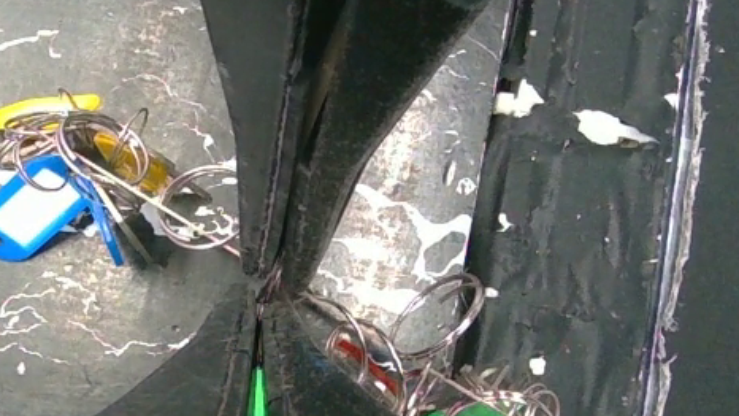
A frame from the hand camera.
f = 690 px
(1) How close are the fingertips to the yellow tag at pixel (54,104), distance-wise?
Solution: 120 mm
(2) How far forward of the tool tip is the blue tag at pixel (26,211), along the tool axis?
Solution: 61 mm
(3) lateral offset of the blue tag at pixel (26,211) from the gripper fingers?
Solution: left 76 mm
